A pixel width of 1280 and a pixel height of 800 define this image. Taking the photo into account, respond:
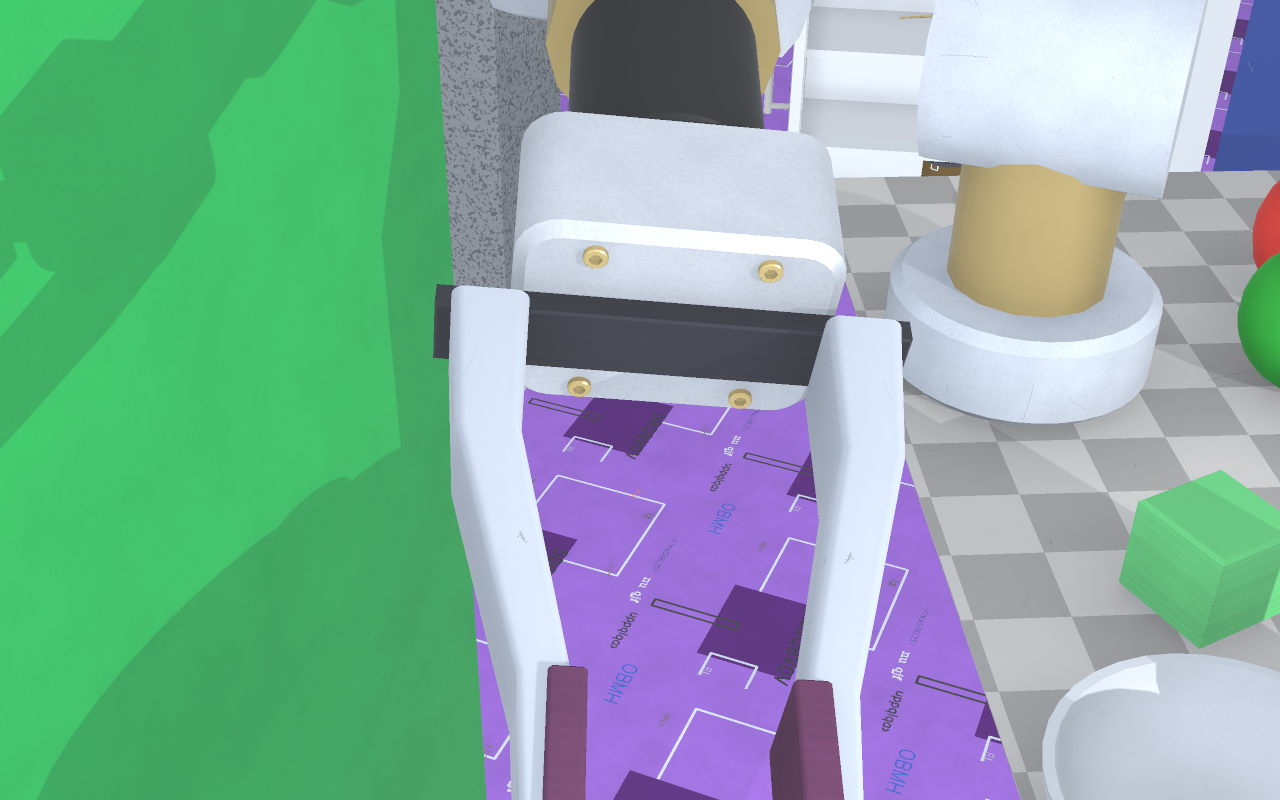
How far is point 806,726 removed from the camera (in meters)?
0.241

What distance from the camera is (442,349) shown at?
30.8 cm

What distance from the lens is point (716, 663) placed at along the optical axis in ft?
5.694

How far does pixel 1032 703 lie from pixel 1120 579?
6.3 cm

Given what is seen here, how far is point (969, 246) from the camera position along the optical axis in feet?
1.786

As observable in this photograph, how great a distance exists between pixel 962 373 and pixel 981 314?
0.022 metres

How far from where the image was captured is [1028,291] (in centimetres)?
53.7

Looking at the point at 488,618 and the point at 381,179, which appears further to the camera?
the point at 381,179

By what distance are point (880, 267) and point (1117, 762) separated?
0.910 ft

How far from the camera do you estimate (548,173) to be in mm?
305

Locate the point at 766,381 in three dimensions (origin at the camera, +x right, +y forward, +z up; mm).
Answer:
(26, 316, 4)

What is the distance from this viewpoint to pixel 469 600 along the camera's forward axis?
2.718 ft

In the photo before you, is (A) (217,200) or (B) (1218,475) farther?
(A) (217,200)

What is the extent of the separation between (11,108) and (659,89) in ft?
0.697

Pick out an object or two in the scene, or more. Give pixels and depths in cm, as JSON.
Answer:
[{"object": "cube", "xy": [1206, 558], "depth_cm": 44.1}]

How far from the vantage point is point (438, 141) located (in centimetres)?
67.8

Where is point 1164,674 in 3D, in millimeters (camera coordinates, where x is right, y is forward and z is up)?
(140, 414, -73)

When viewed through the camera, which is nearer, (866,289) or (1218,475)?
(1218,475)
